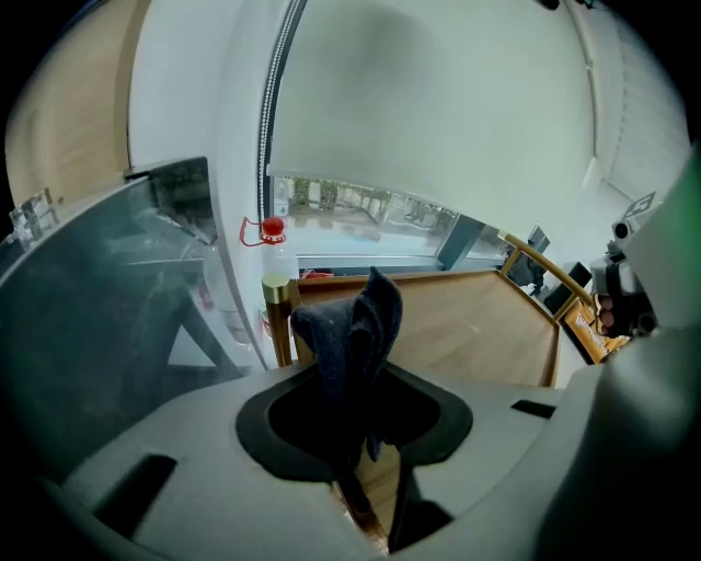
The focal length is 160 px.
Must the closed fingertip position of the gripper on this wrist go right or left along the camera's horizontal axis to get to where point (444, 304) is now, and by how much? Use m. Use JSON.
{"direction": "right", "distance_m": 0.153}

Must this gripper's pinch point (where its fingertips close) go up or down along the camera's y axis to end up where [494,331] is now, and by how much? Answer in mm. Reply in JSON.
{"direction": "down", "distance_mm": 44}

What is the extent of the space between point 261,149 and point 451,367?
1.580ft

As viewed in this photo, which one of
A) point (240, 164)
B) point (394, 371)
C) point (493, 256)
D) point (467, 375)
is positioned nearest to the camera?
point (394, 371)

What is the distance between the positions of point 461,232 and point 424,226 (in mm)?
205

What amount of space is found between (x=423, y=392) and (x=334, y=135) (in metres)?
0.41

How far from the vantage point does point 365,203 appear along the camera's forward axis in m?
0.78

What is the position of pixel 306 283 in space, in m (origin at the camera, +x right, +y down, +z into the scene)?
(-0.053, 0.008, 0.194)

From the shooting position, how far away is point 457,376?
0.516ft

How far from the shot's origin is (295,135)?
25.6cm

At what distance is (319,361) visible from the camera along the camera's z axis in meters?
0.08

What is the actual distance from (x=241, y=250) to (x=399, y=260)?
71.5 cm

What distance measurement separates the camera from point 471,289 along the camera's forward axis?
0.33m

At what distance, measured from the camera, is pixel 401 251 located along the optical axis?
873 mm

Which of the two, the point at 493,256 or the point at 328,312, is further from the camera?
the point at 493,256

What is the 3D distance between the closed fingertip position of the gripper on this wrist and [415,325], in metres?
0.12

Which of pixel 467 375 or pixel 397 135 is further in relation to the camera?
pixel 397 135

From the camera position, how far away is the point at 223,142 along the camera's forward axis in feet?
0.36

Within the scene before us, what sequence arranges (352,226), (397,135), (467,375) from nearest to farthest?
(467,375), (397,135), (352,226)

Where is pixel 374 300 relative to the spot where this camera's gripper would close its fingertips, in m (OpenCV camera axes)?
(0.006, -0.040, -0.017)

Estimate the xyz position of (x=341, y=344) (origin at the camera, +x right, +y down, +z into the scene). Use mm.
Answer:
(-5, 37, 86)

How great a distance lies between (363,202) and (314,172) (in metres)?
0.51

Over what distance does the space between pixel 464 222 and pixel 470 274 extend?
0.54m

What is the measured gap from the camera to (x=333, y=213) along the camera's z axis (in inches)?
31.52

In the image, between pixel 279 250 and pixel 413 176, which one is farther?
pixel 413 176

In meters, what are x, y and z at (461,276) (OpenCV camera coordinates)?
(0.271, -0.001, 0.358)

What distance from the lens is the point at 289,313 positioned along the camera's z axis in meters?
0.16
